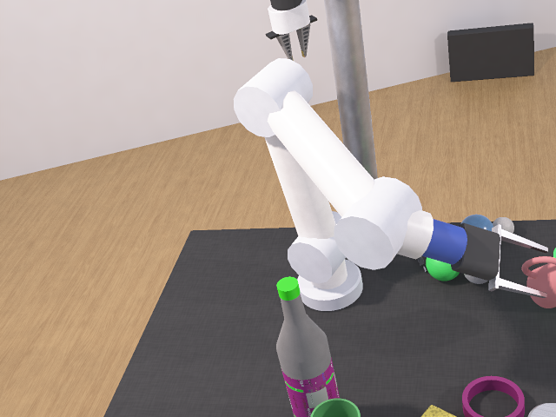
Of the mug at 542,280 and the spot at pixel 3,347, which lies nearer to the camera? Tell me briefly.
Going with the mug at 542,280.
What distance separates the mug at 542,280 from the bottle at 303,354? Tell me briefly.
Close to 1.3 feet.
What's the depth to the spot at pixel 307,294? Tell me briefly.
The spot at pixel 307,294 sits about 4.8 feet away.
